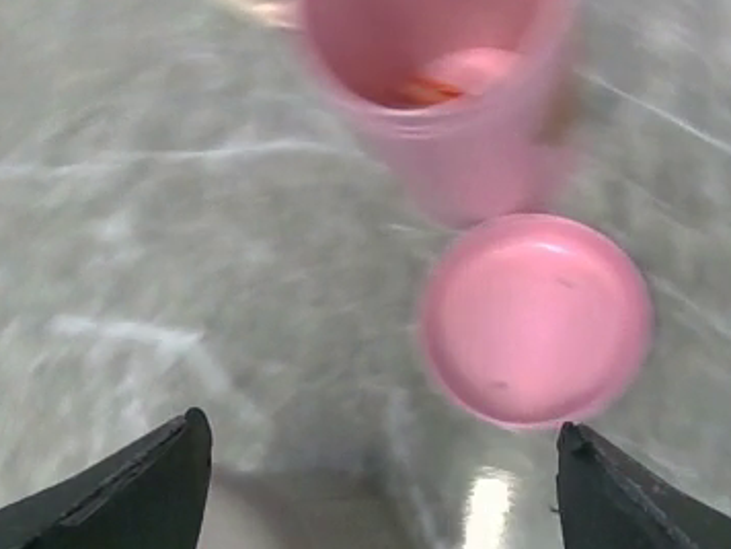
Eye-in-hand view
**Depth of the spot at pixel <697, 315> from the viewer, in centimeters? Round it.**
40

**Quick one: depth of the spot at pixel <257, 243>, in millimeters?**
475

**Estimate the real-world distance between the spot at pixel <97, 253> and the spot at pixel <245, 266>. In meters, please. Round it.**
0.10

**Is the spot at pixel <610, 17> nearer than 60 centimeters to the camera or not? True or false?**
true

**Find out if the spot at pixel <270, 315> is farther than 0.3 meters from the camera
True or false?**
true

